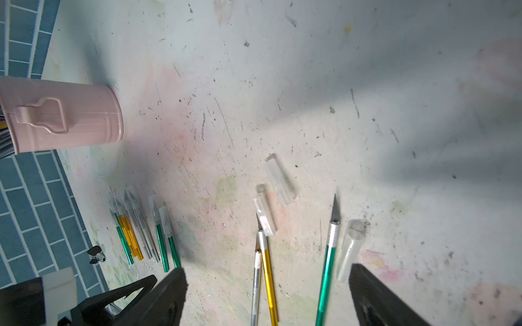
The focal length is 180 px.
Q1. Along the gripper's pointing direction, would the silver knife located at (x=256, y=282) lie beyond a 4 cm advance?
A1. Yes.

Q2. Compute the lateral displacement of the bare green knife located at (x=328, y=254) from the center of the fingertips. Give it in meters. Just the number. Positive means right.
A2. 0.054

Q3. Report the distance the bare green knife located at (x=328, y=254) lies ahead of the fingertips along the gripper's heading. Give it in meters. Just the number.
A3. 0.047

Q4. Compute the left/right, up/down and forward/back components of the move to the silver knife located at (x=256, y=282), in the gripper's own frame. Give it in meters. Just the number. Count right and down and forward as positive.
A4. (-0.009, 0.118, 0.074)

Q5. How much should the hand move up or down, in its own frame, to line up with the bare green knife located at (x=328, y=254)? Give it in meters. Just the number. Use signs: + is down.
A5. 0.042

